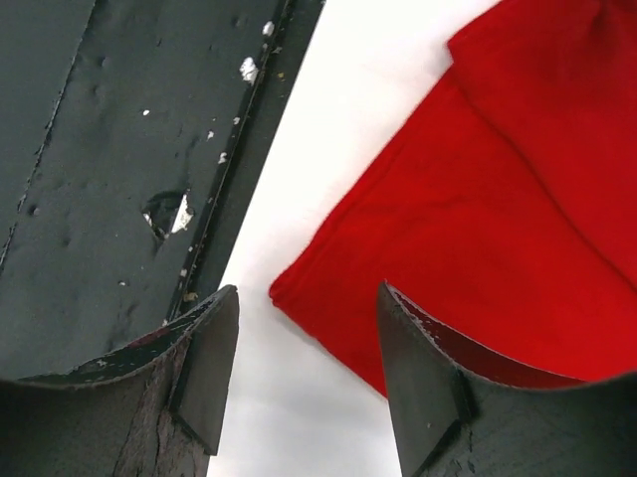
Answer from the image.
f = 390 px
am i right that the point at (392, 407) is further from camera than the point at (267, 74)
No.
Next, the distance between the point at (266, 435) and the point at (267, 74).
Measured point to point, the point at (266, 435) and the point at (267, 74) are 150mm apart.
Looking at this photo, what's the depth of the point at (36, 81)?
The z-distance from the camera to the point at (36, 81) is 138mm.
What's the range from the camera to the point at (186, 183)?
Looking through the camera, the point at (186, 183) is about 152mm away.
Depth estimate for the point at (472, 95), please.
Along the camera's viewing axis, the point at (472, 95) is 169mm out.
what depth is the point at (266, 435) at
Seen from the camera, the point at (266, 435) lies at a depth of 164mm.
